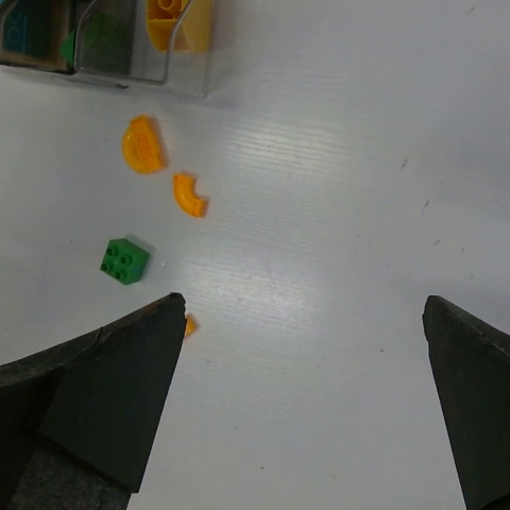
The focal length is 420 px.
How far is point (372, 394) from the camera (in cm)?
35.3
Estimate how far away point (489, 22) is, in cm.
29.3
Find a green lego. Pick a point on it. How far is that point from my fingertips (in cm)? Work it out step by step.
Where the fingertips would meet: pixel (302, 304), depth: about 14.9 cm
Green lego: pixel (124, 260), depth: about 37.8 cm
Ahead = object depth - fingertip depth = 37.8 - 14.9 = 22.9 cm
Right of the fingertips: about -17.0 cm
Down from the fingertips: about -1.1 cm
Straight-line distance = sqrt(ahead^2 + right^2 + down^2) = sqrt(22.9^2 + (-17.0)^2 + (-1.1)^2) = 28.5 cm
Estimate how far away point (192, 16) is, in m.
0.315
